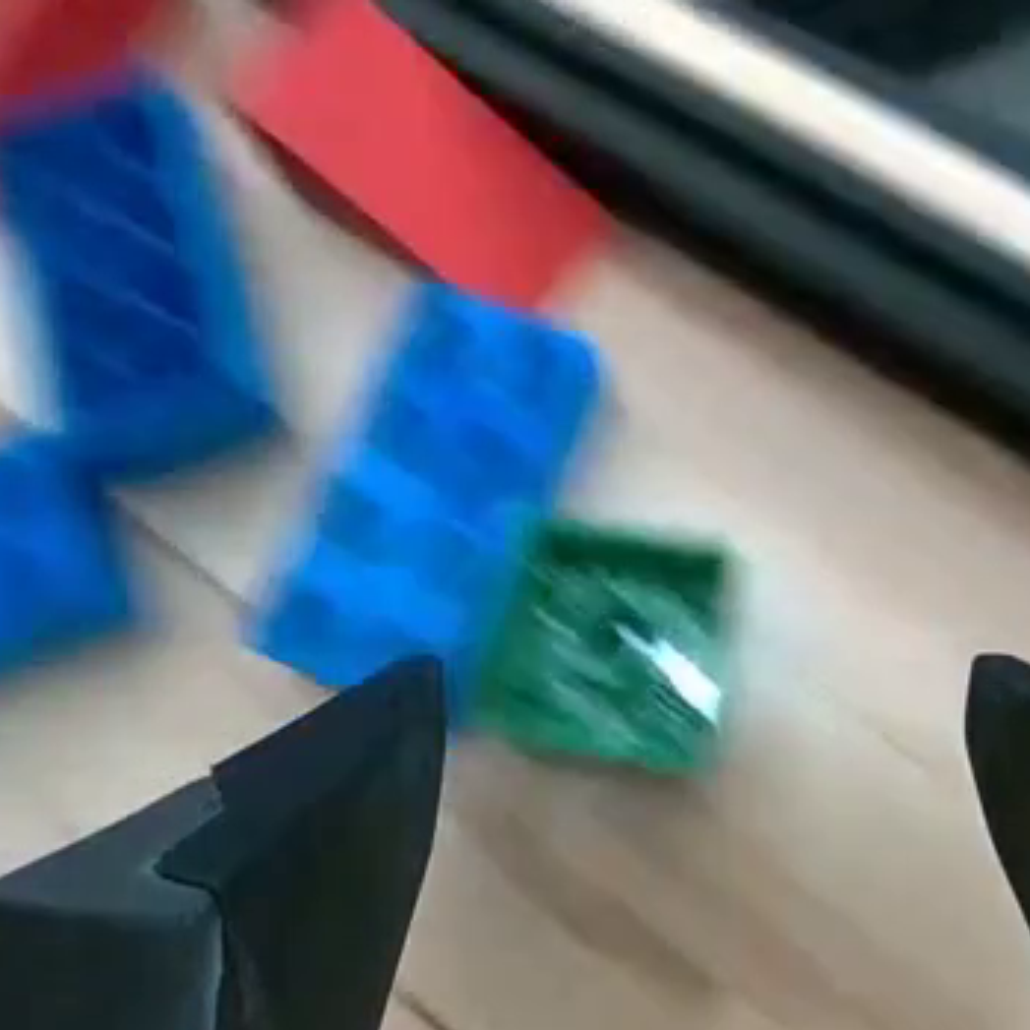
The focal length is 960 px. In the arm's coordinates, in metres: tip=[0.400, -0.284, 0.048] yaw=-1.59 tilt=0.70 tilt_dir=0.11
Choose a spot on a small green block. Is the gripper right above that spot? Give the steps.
Small green block: pixel (606, 641)
Where the gripper would land: (709, 725)
Gap right in the picture ≈ -0.014 m
Gap up in the picture ≈ 0.012 m
Picture right, in the arm's axes = (cos(yaw), sin(yaw)) = (cos(-1.59), sin(-1.59)) = (-0.019, -1.000)
Picture up, in the arm's axes = (-sin(yaw), cos(yaw)) = (1.000, -0.019)
Move = gap right × picture right + gap up × picture up = -0.014 × (-0.019, -1.000) + 0.012 × (1.000, -0.019) = (0.012, 0.014) m
New position = tip + move = (0.400, -0.284) + (0.012, 0.014) = (0.412, -0.270) m
Distance to move = √(0.012² + 0.014²) = 0.018 m
Lined up (within 0.02 m)? 0.018 < 0.02, so yes
